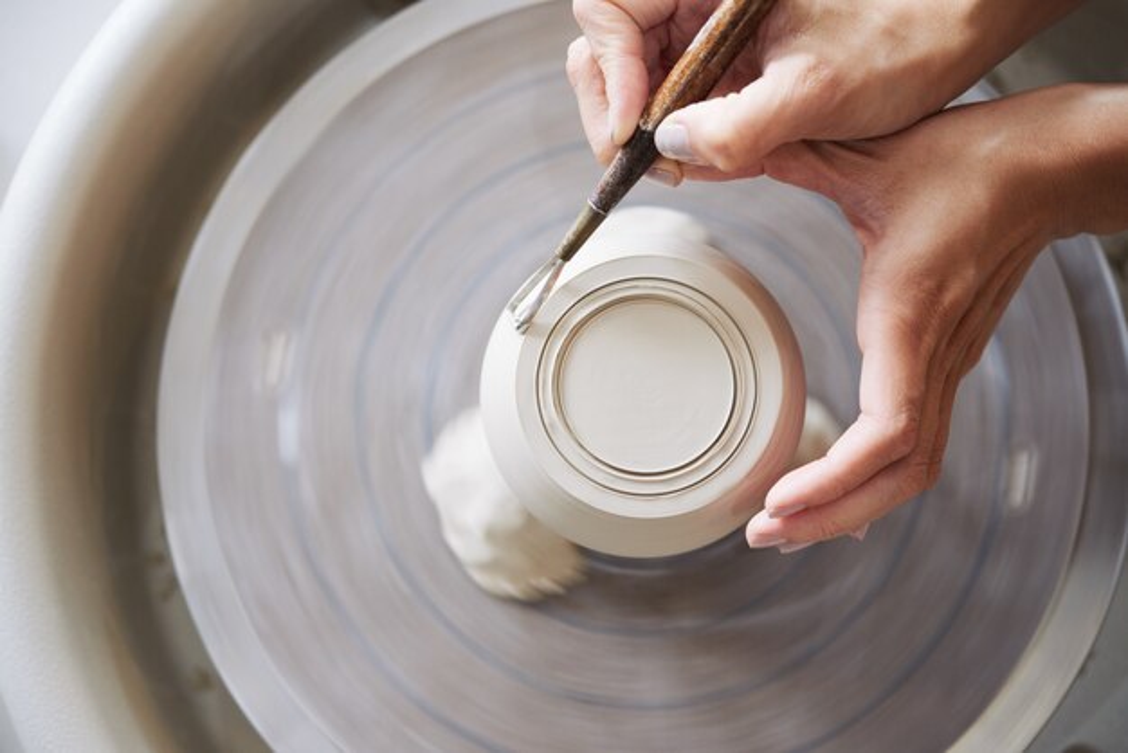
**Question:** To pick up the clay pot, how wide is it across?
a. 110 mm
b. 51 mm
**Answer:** a

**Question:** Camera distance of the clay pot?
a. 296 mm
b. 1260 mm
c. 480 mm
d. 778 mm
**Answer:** c

